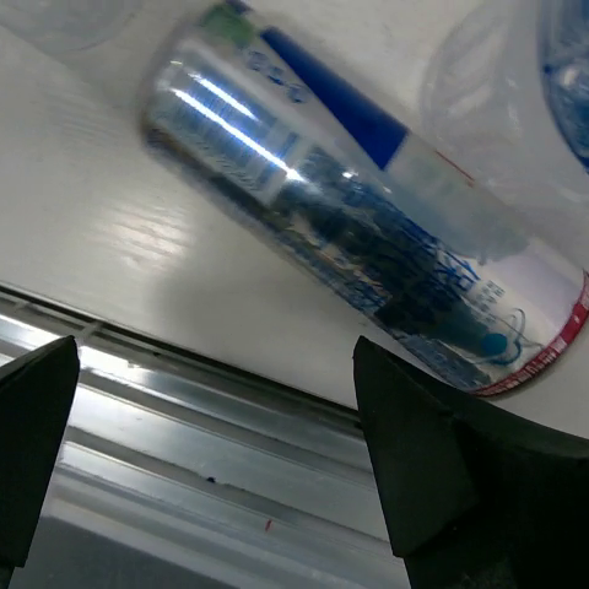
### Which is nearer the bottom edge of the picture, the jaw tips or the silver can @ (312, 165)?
the jaw tips

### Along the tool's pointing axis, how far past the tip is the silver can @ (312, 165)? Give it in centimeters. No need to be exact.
4 cm

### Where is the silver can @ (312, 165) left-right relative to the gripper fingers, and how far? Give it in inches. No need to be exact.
1 in to the right

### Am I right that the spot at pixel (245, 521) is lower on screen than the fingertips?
yes

